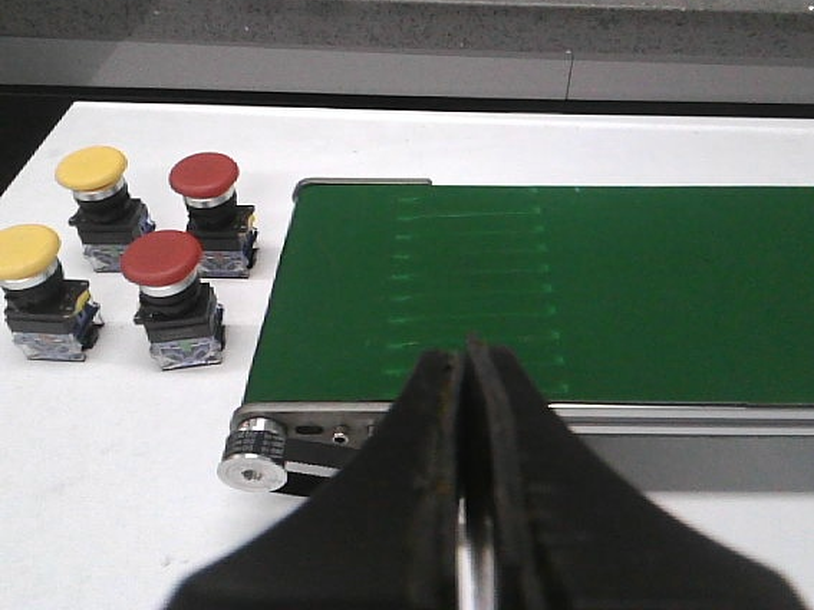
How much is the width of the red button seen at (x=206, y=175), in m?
0.037 m
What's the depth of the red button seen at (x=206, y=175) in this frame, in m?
0.402 m
